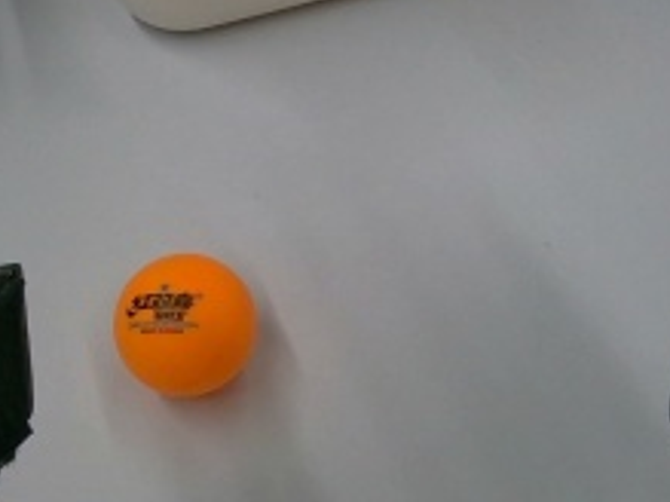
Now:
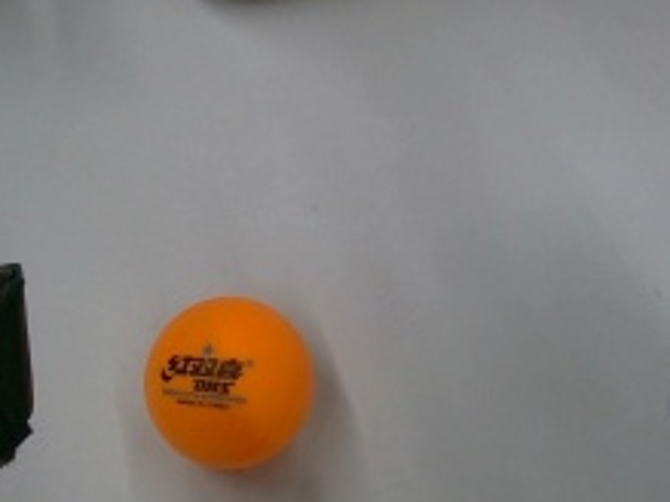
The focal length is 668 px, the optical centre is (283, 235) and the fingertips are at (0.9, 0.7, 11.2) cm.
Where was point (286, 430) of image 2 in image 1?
[235, 357]
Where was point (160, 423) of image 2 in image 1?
[127, 356]
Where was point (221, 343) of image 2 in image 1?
[176, 283]
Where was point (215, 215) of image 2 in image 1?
[171, 206]
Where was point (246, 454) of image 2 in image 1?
[201, 376]
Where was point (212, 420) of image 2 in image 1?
[170, 345]
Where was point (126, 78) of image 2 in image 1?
[89, 101]
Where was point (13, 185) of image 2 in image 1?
out of view
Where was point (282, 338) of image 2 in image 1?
[229, 284]
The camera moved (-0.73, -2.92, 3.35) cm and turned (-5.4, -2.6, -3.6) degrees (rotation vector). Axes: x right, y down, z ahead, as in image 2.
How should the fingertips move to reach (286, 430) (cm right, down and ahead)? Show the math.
Same point in image 1: (235, 357)
Lens distortion: small
Without the rotation = (235, 357) rotated by (5.4, 2.6, 3.6) degrees = (260, 290)
Shift in y = 290 − 430 = -140 px
Pixels from centre = 290 − 235 = 55 px
Depth = (focal length × move down − pixels from centre × move ahead) ÷ shift = (668 × (-2.92) − 55 × 3.35) ÷ (-140) = (-1950.56 − 184.25) ÷ (-140) = -2134.81 ÷ (-140) = 15.2 cm
Right of the camera = (x − centre x) × depth ÷ focal length = (286 − 283) × 15.2 ÷ 668 = 0.1 cm
Down from the camera = (y − centre y) × depth ÷ focal length = (430 − 235) × 15.2 ÷ 668 = 4.4 cm
From the fingertips = (right, down, depth) − fingertips = (0.1, 4.4, 15.2) − (0.9, 0.7, 11.2) = (-0.8, 3.7, 4.0) cm
If I closed now, would that point be between the fingertips? no
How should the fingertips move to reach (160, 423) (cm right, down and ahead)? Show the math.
Same point in image 1: (127, 356)
Lens distortion: small
Without the rotation = (127, 356) rotated by (5.4, 2.6, 3.6) degrees = (155, 282)
Shift in y = 282 − 423 = -141 px
Pixels from centre = 282 − 235 = 47 px
Depth = (focal length × move down − pixels from centre × move ahead) ÷ shift = (668 × (-2.92) − 47 × 3.35) ÷ (-141) = (-1950.56 − 157.45) ÷ (-141) = -2108.01 ÷ (-141) = 15.0 cm
Right of the camera = (x − centre x) × depth ÷ focal length = (160 − 283) × 15.0 ÷ 668 = -2.8 cm
Down from the camera = (y − centre y) × depth ÷ focal length = (423 − 235) × 15.0 ÷ 668 = 4.2 cm
From the fingertips = (right, down, depth) − fingertips = (-2.8, 4.2, 15.0) − (0.9, 0.7, 11.2) = (-3.7, 3.5, 3.8) cm
If I closed now, would that point be between the fingertips? no
